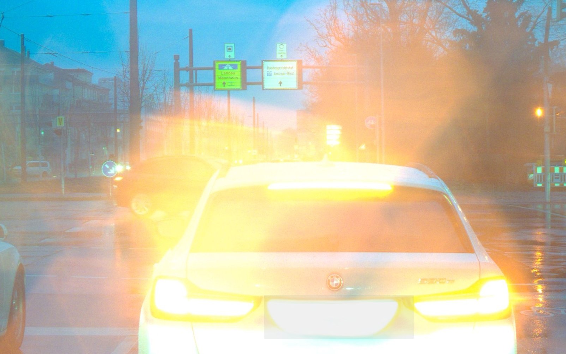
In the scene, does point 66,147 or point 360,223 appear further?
point 66,147

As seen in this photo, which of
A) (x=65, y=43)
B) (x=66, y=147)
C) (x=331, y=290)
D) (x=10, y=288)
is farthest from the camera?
(x=65, y=43)

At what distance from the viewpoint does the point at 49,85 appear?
49.3m

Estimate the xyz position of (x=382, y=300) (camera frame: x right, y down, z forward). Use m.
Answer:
(0.43, 0.53, 5.18)

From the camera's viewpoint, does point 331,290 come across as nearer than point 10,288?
Yes

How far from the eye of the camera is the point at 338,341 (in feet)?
16.9

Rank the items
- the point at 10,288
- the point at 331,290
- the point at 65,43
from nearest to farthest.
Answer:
the point at 331,290 < the point at 10,288 < the point at 65,43

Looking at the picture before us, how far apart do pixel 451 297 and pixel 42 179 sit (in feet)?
135

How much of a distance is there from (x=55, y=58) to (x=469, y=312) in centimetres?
4552

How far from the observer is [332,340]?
16.9 ft

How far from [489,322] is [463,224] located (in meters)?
0.43

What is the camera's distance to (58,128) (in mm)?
45096

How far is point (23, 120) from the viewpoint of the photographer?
49.2 metres

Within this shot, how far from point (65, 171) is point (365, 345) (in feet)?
149

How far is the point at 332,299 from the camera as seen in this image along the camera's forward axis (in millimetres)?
5176

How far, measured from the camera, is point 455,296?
17.0 ft

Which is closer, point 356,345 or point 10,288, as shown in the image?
point 356,345

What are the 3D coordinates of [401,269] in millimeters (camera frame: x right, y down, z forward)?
(507, 394, 5193)

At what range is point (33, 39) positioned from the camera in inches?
1928

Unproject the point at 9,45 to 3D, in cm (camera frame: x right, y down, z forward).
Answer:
(-1103, -525, 4896)

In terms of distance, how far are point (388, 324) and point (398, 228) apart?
407 millimetres

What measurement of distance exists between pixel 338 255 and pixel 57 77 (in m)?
45.4

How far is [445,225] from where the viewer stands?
5.27 metres
